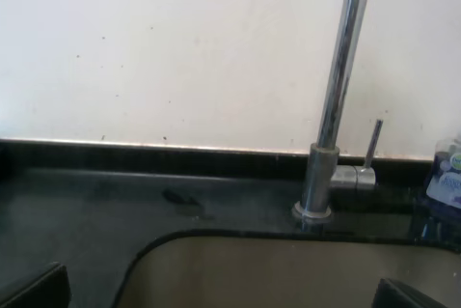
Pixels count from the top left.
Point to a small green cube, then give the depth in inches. small green cube not found
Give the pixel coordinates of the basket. no basket in this image
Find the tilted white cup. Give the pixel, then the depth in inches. can't see any tilted white cup
